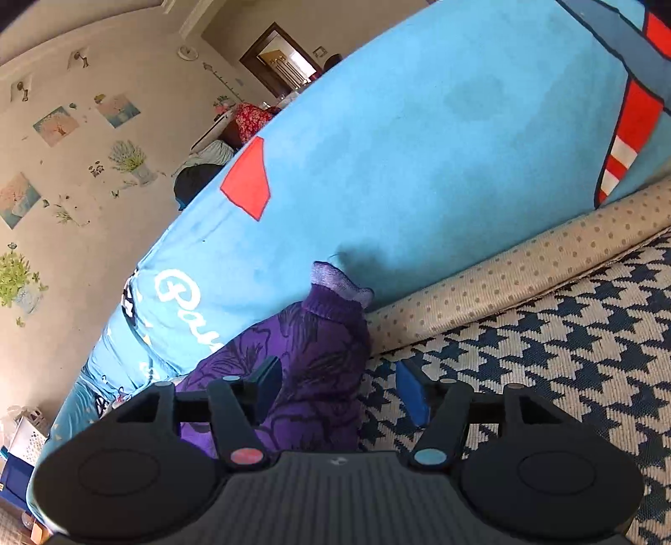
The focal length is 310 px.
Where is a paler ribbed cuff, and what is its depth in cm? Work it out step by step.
Location: (336, 281)
Edges: (311, 269), (372, 298)
Apparent span = sqrt((372 - 311)**2 + (298 - 269)**2) = 68 px
Physical span ~ 4.6 cm
Distance from the camera = focal length * physical span / apparent span = 310 * 4.6 / 68 = 21.0 cm
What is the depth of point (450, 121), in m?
0.15
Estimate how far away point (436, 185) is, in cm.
17.6
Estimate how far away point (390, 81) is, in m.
0.16
